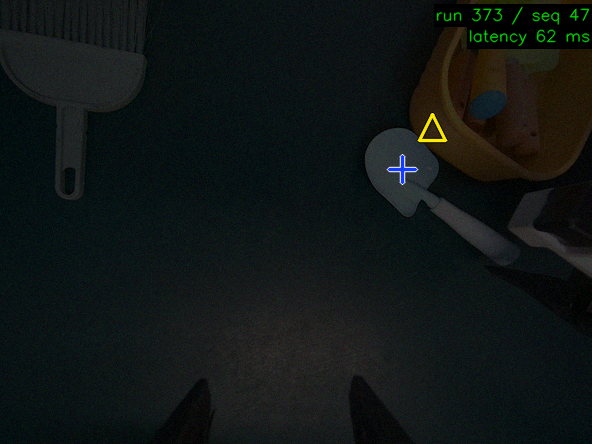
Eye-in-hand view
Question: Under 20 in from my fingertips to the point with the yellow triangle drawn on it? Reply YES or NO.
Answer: YES

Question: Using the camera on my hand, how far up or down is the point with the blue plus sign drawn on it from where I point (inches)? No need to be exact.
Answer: Offset is 1 in up.

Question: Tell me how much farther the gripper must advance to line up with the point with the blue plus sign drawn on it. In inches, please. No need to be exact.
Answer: 8 in.

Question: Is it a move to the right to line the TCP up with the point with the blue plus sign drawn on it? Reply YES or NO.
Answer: YES

